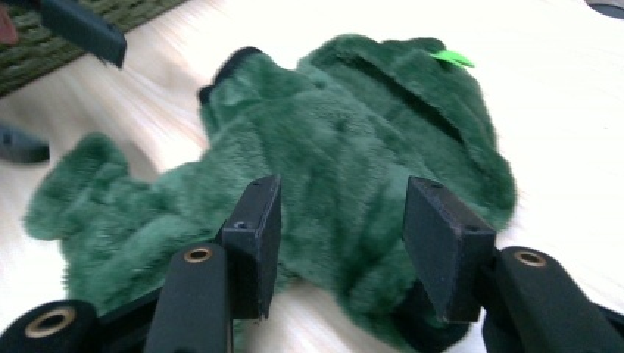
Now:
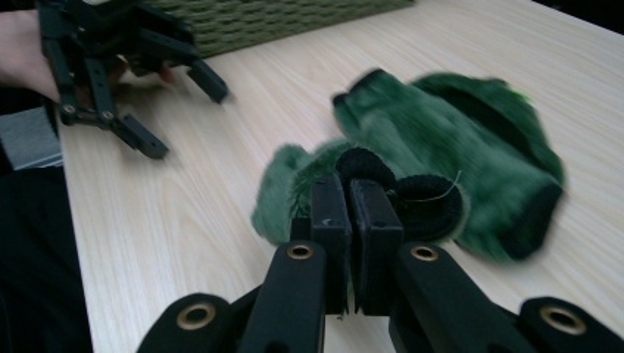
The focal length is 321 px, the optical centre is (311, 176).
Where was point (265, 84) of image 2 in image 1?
[108, 109]
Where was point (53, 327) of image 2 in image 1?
out of view
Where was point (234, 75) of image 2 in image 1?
[67, 104]
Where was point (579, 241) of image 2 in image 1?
hidden
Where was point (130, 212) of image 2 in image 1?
out of view
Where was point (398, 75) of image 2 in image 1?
[285, 52]
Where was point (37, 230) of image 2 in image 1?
out of view
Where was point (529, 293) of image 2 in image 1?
out of view
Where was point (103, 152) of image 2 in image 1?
out of view
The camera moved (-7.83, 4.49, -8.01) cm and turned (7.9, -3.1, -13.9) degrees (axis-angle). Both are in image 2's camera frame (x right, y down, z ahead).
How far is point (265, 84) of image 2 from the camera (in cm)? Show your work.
In image 1: (108, 109)
Lens distortion: small
Without the rotation = (108, 109) rotated by (-7.9, 3.1, 13.9) degrees = (152, 113)
Shift in x = 152 - 265 = -113 px
Pixels from centre = 152 - 311 = -159 px
Depth = (focal length * move right - pixels from centre * move ahead) / shift = (321 * (-7.83) - (-159) * (-8.01)) / (-113) = (-2513.43 - 1273.59) / (-113) = -3787.02 / (-113) = 33.5 cm
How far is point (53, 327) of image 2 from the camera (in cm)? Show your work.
In image 1: out of view, so can't triangulate
Depth by eye ≈ 25.7 cm
